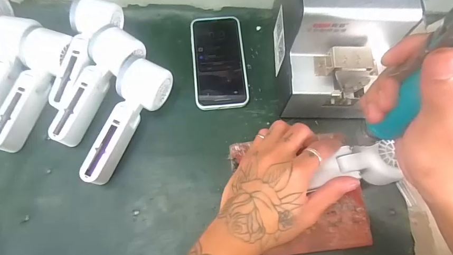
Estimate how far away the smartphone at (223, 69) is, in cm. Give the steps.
Edge pixels: (215, 17), (223, 109)
Actual size across the line of sight: about 13.3 cm
Apparent size = sqrt((223 - 215)^2 + (109 - 17)^2) = 92 px
Focal length: about 300 px
Depth = focal length * actual size / apparent size = 300 * 13.3 / 92 = 43.4 cm
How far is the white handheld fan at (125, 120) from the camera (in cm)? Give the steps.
Edge pixels: (153, 63), (96, 184)
Actual size across the line of sight: about 16.9 cm
Apparent size = sqrt((153 - 96)^2 + (184 - 63)^2) = 134 px
Depth = focal length * actual size / apparent size = 300 * 16.9 / 134 = 37.8 cm
